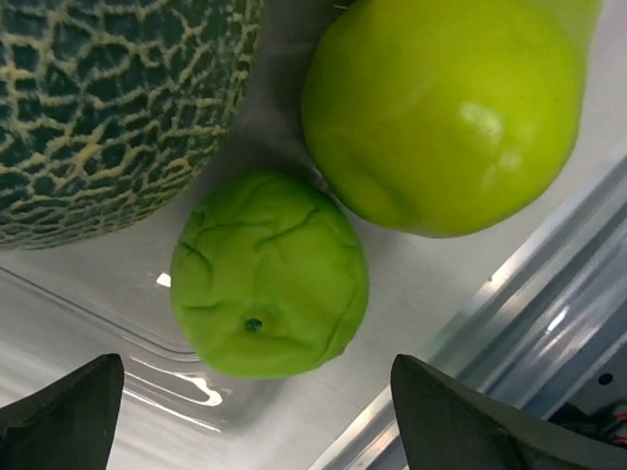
Input: Moving straight at a fixed speed, which of the smooth green fruit at (445, 111) or the netted melon would take the camera more seconds to touch?
[A] the smooth green fruit
[B] the netted melon
Output: [A]
Input: After turning this image a quarter turn clockwise, is the smooth green fruit at (445, 111) above or below the netted melon?
[A] below
[B] above
Output: [A]
Input: Told to pick the object farther left in the photo, which should the robot choose: the netted melon or the wrinkled green round?
[A] the netted melon
[B] the wrinkled green round
Output: [A]
Input: If a robot wrongly reported which side of the smooth green fruit at (445, 111) the wrinkled green round is on, what did it report, right or left?
[A] right
[B] left
Output: [A]
